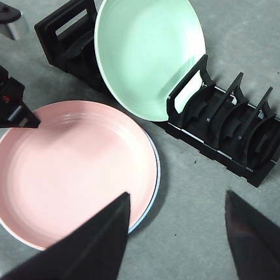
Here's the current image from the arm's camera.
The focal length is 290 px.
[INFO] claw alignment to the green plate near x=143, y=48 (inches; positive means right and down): [-2.0, -1.2]
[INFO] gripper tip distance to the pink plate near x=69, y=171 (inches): 12.5
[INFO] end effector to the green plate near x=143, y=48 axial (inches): 13.5
